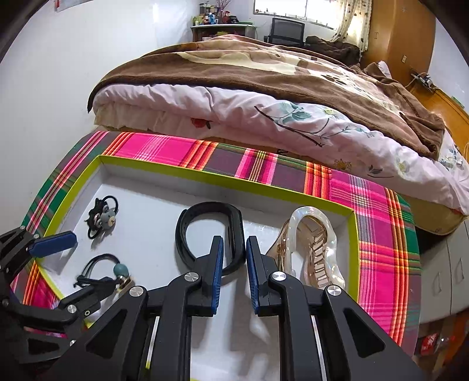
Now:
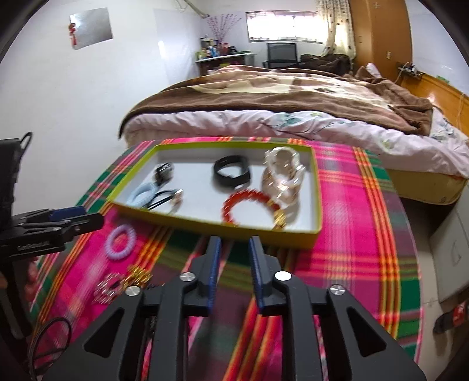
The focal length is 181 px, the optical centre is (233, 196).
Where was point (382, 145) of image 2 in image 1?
[398, 167]
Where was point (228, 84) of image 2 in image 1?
[223, 54]
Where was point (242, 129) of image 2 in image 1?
[233, 115]
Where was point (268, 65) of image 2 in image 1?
[270, 40]
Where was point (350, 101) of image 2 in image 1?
[363, 100]
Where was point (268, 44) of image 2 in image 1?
[274, 19]
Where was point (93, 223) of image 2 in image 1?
moved
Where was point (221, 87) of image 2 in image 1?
[214, 56]
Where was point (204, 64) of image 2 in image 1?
[200, 30]
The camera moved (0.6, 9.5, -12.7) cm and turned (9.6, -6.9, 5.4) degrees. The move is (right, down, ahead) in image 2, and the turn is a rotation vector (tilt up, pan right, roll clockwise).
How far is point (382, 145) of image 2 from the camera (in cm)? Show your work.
In image 1: (398, 167)
Lens distortion: too large to triangulate
Depth: about 43.1 cm
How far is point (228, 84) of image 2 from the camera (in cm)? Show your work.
In image 1: (223, 54)
Lens distortion: too large to triangulate
Depth: about 86.2 cm
